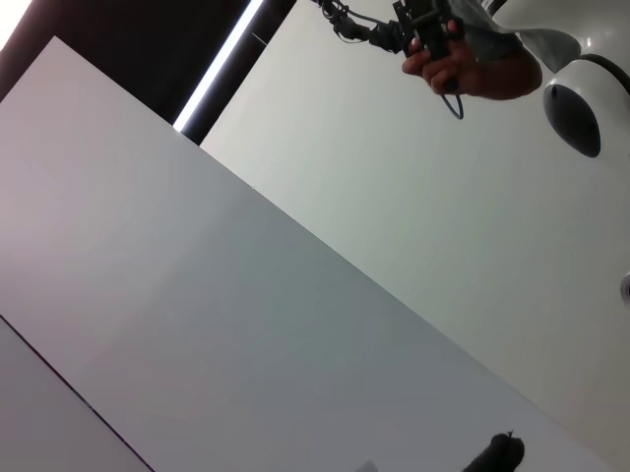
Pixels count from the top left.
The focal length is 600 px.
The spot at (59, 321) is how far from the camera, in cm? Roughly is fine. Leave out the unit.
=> 93
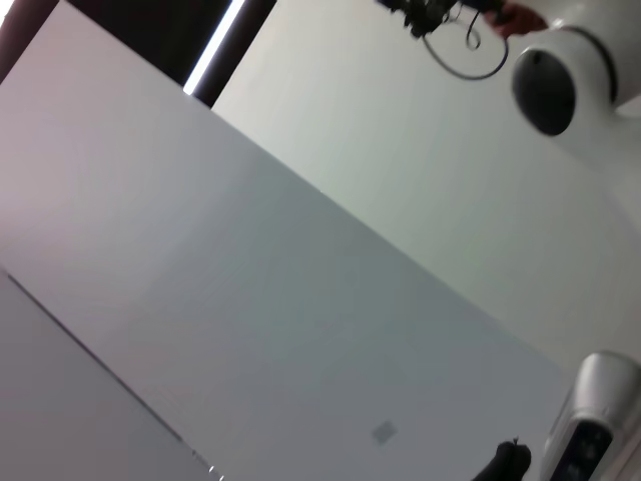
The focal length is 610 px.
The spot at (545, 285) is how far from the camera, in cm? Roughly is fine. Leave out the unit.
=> 162
